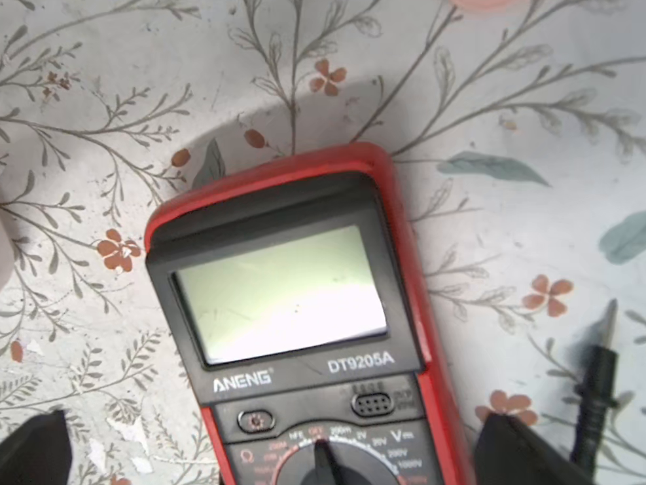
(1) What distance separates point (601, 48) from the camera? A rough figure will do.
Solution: Along the camera's viewing axis, point (601, 48) is 139 mm out.
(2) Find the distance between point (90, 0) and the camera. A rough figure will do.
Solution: The z-distance from the camera to point (90, 0) is 151 mm.
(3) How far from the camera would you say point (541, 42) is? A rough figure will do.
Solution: Point (541, 42) sits 140 mm from the camera.
